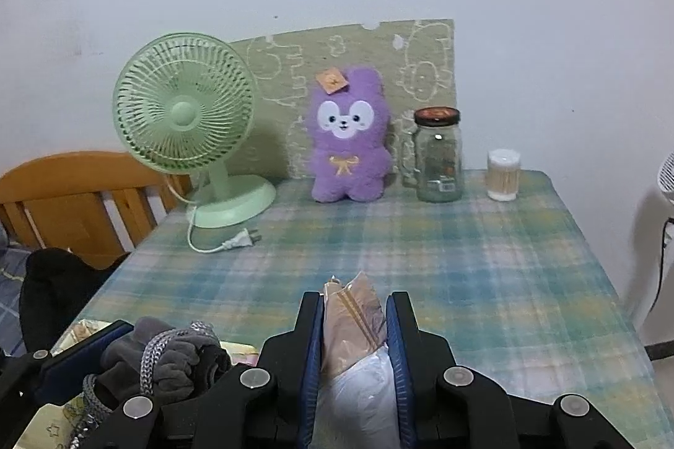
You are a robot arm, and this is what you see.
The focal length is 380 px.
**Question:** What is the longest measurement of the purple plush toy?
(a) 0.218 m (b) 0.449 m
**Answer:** a

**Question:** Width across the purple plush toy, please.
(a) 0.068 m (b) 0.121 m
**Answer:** b

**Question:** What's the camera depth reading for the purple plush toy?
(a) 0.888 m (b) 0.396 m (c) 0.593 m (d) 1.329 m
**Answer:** c

